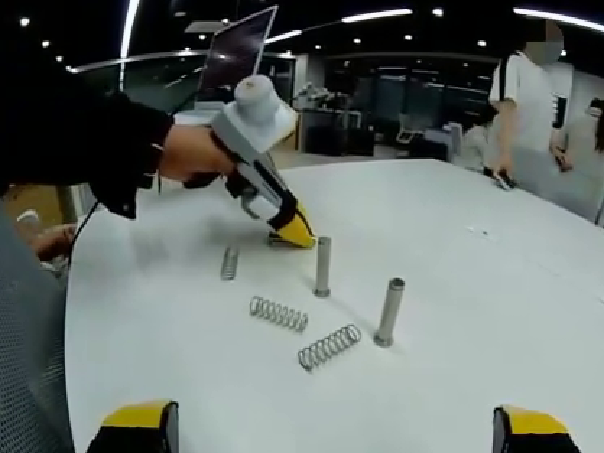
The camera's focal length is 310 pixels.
How much distance separates the camera from the point at (195, 41), in mm? Approx. 4745 millimetres.
How much distance separates the camera from the point at (413, 331), in mm? Approx. 240 millimetres.
How much distance separates the camera from the point at (373, 300), in mm? Approx. 281 millimetres.
How much distance separates the camera from the point at (289, 93), in mm? Approx. 5395 millimetres.
